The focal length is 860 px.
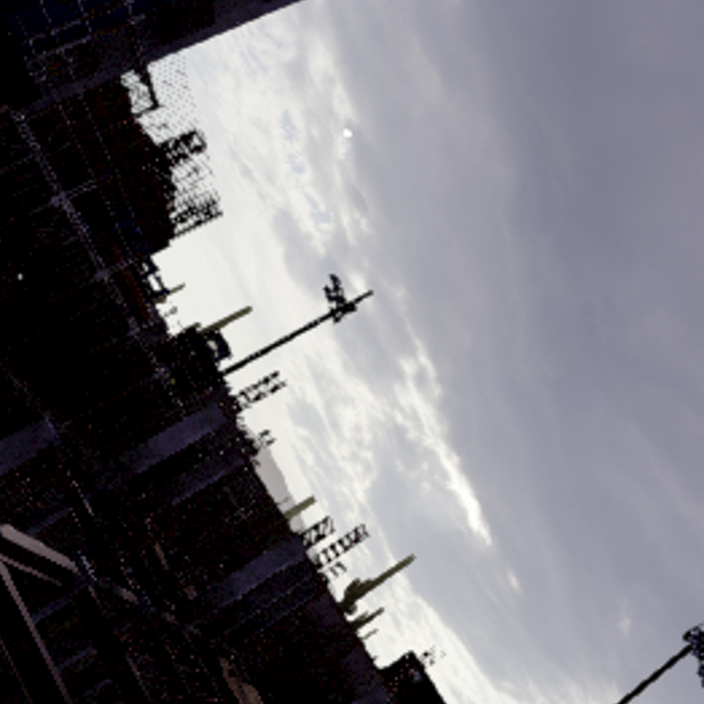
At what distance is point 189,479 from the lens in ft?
107

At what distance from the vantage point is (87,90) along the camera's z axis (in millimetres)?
29013

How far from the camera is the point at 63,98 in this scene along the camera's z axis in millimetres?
28806

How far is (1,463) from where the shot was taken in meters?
22.5

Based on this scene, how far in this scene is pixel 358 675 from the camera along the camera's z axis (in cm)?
5524

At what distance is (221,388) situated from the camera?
4414 cm
